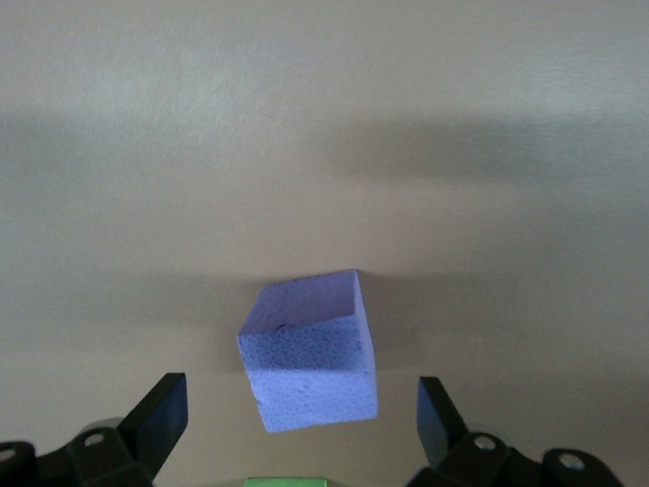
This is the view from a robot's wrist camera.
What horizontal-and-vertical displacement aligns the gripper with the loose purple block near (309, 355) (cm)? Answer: right: 0.2, up: 0.9
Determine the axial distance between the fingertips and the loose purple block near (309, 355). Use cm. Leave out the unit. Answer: 2.5
